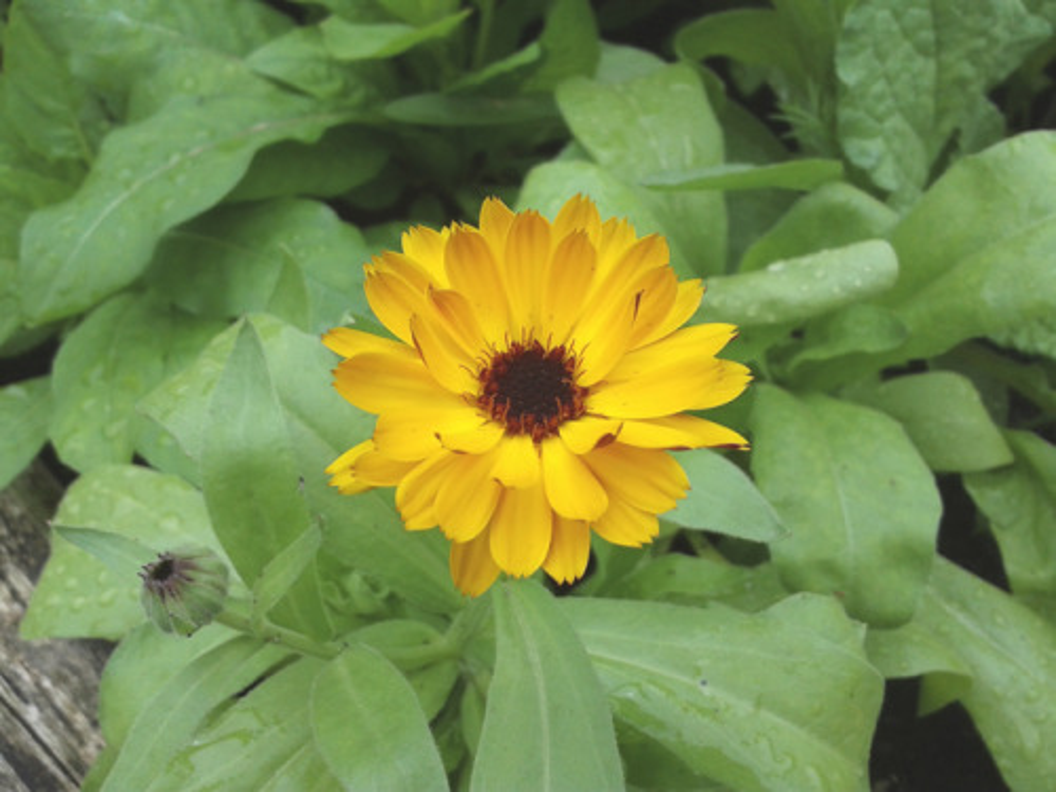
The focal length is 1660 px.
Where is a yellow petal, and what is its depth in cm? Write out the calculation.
Location: (670, 389)
Opposite edges: (588, 404), (750, 374)
Size in the image = √((750 - 588)² + (404 - 374)²) = 165 px
Real size ≈ 2.3 cm
Distance = focal length × real size / size in the image = 1660 × 2.3 / 165 = 23.1 cm
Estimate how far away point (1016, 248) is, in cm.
33.0
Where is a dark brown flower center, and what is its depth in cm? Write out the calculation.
Location: (531, 389)
Opposite edges: (480, 383), (586, 396)
Size in the image = √((586 - 480)² + (396 - 383)²) = 107 px
Real size ≈ 1.6 cm
Distance = focal length × real size / size in the image = 1660 × 1.6 / 107 = 24.8 cm
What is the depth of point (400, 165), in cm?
42.2
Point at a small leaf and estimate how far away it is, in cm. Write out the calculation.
Location: (845, 503)
Opposite edges: (771, 385), (909, 617)
Size in the image = √((909 - 771)² + (617 - 385)²) = 270 px
Real size ≈ 5.1 cm
Distance = focal length × real size / size in the image = 1660 × 5.1 / 270 = 31.4 cm
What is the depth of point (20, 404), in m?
0.38
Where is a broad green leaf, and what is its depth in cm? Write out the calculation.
Location: (151, 193)
Opposite edges: (24, 290), (290, 96)
Size in the image = √((290 - 24)² + (290 - 96)²) = 329 px
Real size ≈ 7.1 cm
Distance = focal length × real size / size in the image = 1660 × 7.1 / 329 = 35.8 cm
